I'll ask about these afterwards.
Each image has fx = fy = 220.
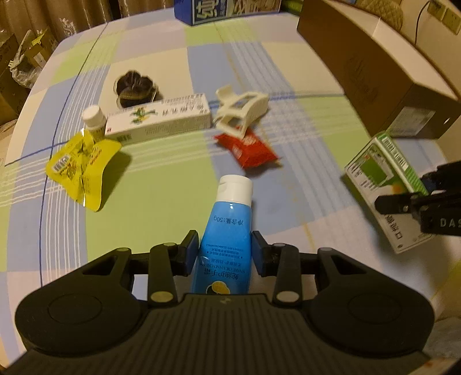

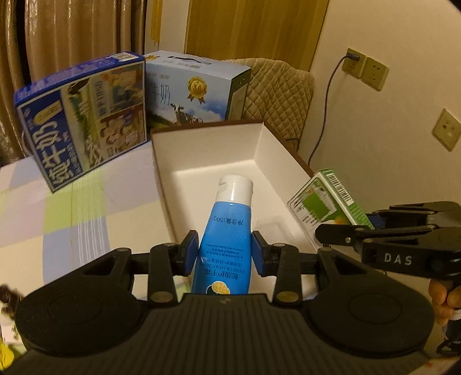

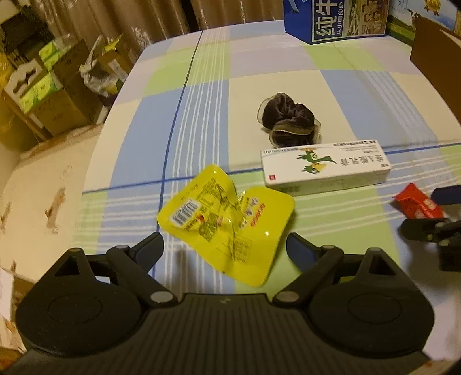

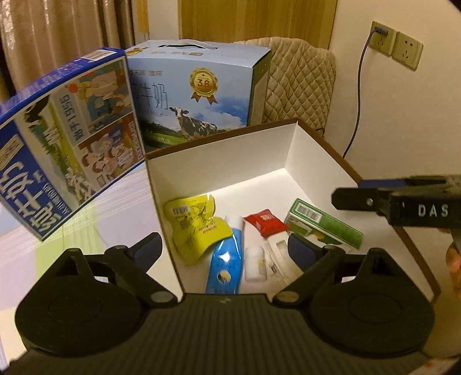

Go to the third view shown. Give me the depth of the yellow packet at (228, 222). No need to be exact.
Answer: 17 centimetres, roughly.
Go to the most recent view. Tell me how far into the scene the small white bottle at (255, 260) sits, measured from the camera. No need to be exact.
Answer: Roughly 27 centimetres from the viewpoint.
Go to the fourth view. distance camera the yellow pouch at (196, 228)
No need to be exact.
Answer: The depth is 30 centimetres.
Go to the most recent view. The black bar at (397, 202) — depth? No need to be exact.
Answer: Approximately 10 centimetres.
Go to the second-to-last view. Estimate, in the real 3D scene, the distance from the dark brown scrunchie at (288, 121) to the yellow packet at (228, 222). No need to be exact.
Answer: Best guess: 11 centimetres.
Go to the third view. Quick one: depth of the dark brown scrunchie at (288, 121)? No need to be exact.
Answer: It's 19 centimetres away.
